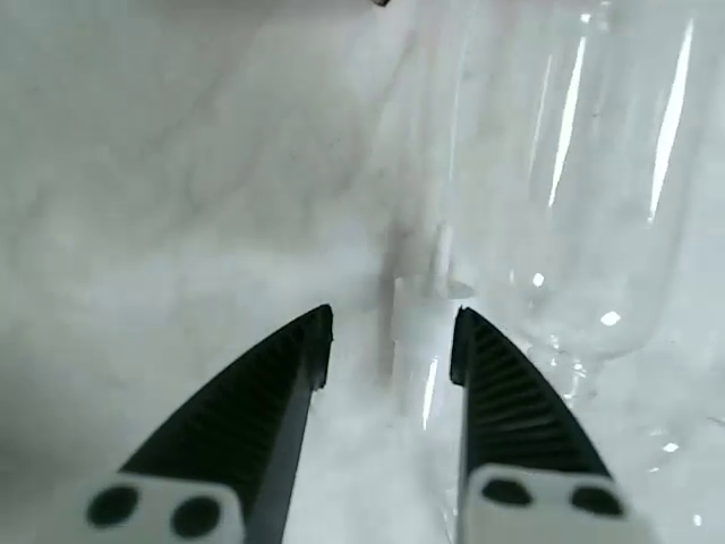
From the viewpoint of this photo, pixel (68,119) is 13.2 centimeters away.
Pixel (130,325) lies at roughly 14.4 centimeters from the camera.
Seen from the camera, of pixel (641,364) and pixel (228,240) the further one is pixel (641,364).
